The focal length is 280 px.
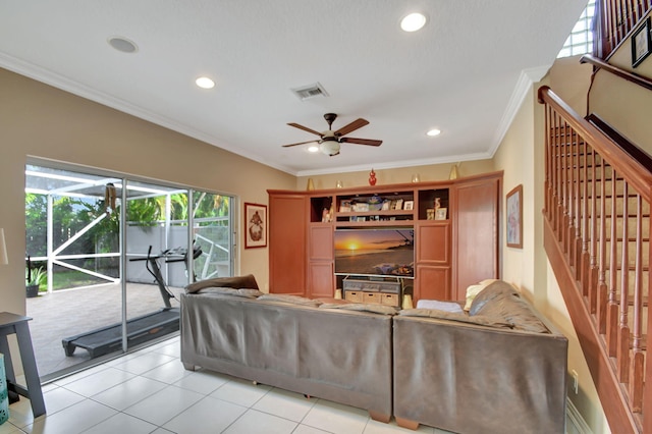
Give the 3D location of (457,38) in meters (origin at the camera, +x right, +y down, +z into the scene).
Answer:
(0.98, -1.33, 2.06)

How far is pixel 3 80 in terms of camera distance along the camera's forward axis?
7.68ft

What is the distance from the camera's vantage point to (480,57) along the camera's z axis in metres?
2.30

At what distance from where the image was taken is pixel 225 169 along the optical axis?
4.62m

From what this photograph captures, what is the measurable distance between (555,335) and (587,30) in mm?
3859

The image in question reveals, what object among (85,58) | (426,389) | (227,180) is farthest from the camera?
(227,180)

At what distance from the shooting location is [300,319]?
7.31 ft

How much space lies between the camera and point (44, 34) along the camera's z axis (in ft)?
6.66

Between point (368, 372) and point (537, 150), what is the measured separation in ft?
7.89

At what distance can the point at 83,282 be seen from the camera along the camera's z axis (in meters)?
3.04

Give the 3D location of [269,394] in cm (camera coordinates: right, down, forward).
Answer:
(-48, 152, 238)

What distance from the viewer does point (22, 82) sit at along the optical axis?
2.44 meters

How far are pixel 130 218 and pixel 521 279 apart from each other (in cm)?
453

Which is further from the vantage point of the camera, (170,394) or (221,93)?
(221,93)

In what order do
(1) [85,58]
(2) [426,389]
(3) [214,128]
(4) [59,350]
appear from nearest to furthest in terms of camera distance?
(2) [426,389] < (1) [85,58] < (4) [59,350] < (3) [214,128]

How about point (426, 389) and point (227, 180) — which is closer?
point (426, 389)

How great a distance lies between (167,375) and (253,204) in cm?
309

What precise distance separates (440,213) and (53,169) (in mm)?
5368

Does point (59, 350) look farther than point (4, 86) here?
Yes

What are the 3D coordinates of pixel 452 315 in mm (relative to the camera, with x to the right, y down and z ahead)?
(868, 673, 1902)

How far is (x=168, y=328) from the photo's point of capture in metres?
3.82

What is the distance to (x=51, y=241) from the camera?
2.73 m

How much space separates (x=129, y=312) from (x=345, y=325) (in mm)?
3268
